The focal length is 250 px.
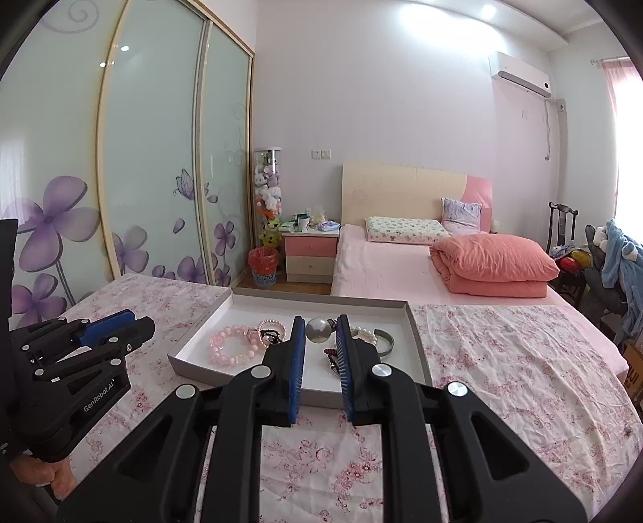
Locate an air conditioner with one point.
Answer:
(519, 75)

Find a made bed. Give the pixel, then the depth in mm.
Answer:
[402, 266], 1412 mm

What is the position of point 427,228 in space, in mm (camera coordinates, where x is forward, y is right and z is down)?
(1824, 839, -258)

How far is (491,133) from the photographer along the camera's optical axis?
5.841 ft

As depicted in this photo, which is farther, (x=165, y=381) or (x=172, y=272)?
(x=172, y=272)

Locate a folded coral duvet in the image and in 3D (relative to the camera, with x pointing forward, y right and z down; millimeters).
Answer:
(494, 262), at (982, 836, 3)

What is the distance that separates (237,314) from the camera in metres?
0.417

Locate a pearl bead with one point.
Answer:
(318, 330)

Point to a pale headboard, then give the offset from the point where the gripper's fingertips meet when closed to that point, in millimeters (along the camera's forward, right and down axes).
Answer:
(398, 193), offset (1934, 682, -633)

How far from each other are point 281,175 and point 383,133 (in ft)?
3.352

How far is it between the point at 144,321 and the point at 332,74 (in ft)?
8.010

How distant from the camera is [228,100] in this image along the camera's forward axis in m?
1.600

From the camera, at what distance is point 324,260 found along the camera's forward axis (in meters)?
2.053

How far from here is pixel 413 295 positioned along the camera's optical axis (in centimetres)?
109.0

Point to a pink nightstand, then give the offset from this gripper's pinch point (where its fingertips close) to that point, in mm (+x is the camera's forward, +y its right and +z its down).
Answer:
(310, 258), offset (1935, -92, -64)

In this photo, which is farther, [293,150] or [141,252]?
[293,150]

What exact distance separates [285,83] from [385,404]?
2.529 metres

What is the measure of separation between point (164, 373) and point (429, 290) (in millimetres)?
1144

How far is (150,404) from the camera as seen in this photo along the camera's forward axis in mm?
212

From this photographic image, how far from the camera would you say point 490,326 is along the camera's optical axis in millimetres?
369

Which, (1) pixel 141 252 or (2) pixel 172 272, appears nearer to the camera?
(1) pixel 141 252

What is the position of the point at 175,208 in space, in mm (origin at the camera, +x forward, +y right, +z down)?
(1261, -855, -308)

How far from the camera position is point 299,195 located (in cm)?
225.0
